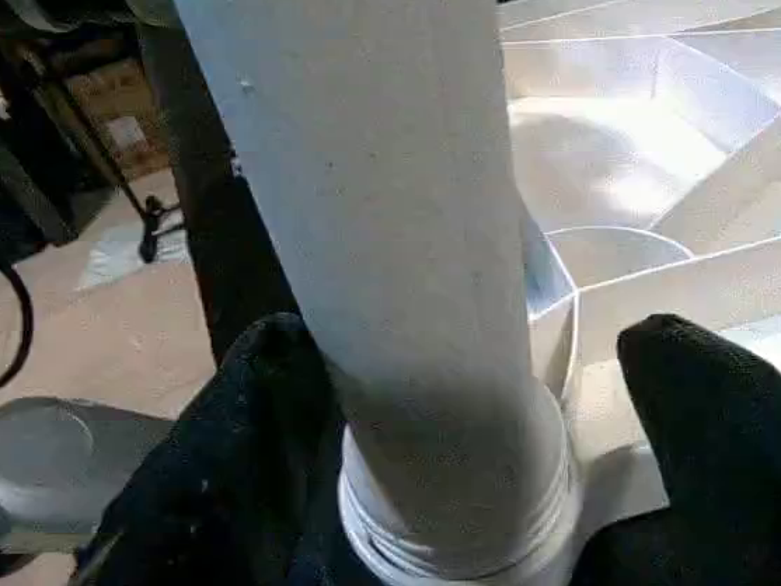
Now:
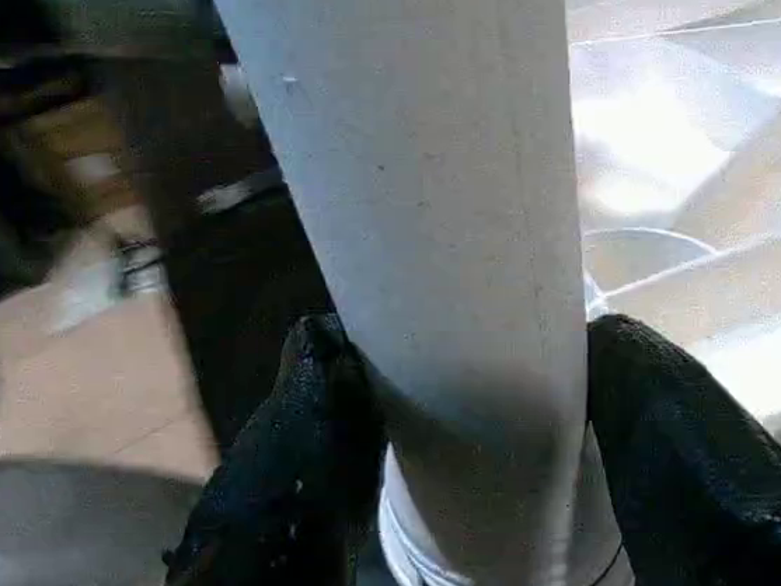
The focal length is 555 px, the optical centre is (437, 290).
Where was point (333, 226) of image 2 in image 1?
moved
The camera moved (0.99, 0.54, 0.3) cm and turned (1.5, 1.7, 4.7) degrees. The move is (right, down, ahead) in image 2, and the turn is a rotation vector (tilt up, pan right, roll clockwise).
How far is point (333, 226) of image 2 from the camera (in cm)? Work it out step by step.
Match in image 1: it moved, so can't triangulate
Estimated depth ≈ 7.3 cm
